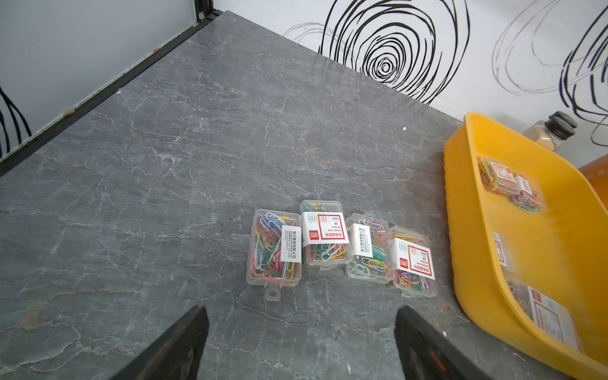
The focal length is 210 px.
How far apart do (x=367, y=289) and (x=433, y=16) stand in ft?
1.688

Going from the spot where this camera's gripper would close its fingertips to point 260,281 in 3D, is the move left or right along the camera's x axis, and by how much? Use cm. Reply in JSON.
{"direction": "left", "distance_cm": 3.9}

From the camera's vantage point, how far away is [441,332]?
0.781ft

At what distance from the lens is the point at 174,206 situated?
22.6 centimetres

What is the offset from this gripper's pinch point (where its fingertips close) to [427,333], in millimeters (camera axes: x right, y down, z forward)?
(43, -5, -22)

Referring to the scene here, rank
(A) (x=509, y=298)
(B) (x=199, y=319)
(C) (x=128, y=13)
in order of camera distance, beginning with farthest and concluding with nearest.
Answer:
1. (C) (x=128, y=13)
2. (A) (x=509, y=298)
3. (B) (x=199, y=319)

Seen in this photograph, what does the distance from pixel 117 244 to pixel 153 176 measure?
0.242ft

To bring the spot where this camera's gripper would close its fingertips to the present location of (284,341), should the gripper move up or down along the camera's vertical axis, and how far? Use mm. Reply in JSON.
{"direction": "down", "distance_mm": 77}

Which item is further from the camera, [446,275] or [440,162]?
[440,162]

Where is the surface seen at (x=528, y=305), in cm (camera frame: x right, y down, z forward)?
(23.7, 11.1, 22.2)

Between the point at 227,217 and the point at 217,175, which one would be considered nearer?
the point at 227,217

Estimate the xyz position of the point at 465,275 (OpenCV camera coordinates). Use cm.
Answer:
(18.9, 9.1, 24.5)

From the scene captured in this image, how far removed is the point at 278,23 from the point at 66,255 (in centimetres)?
54.4

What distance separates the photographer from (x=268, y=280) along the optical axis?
19.8 centimetres

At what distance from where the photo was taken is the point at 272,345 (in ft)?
0.621

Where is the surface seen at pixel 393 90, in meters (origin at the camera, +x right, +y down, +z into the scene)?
(0.215, -0.224, 0.500)

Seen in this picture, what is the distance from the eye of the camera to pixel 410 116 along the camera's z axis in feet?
1.508

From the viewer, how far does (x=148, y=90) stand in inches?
11.58

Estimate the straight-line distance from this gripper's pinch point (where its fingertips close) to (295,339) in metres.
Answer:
0.128

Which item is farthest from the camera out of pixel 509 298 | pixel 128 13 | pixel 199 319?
pixel 128 13

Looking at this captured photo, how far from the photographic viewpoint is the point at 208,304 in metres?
0.191

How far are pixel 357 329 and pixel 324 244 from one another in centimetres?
8.5

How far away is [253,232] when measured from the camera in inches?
8.58

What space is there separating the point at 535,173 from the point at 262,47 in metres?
0.584

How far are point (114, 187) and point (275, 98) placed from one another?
0.253 meters

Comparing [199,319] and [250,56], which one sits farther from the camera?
[250,56]

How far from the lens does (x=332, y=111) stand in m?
0.390
